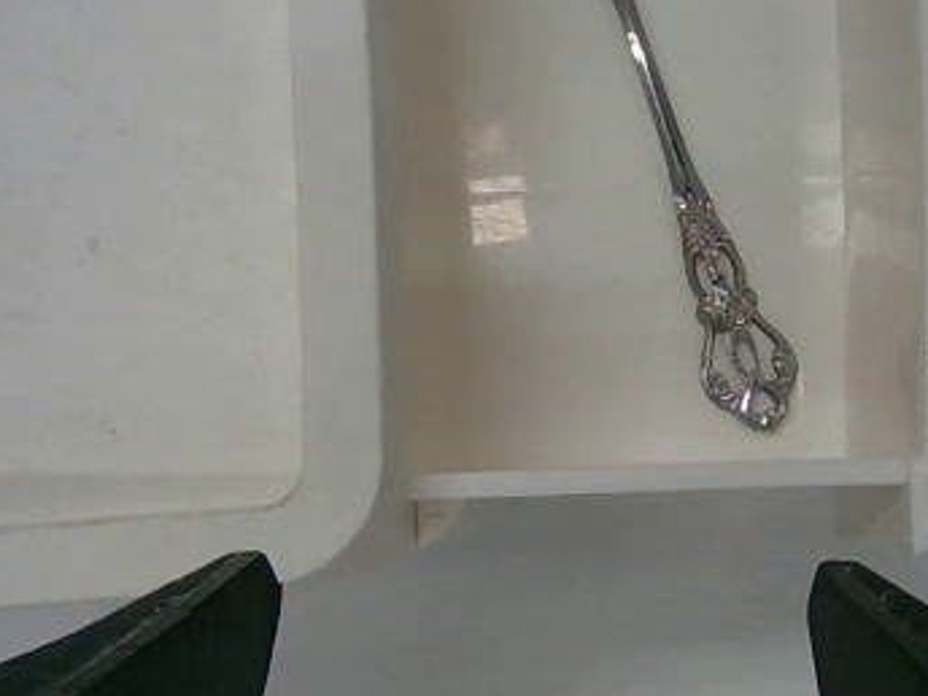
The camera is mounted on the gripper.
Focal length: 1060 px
How deep is the silver fork seen at [659, 120] relative to the fingertips, in the gripper's pointing direction?
Answer: About 16.7 cm
Is the silver fork seen at [659, 120] on the left or right of the gripper as seen in the photo?
Answer: Right
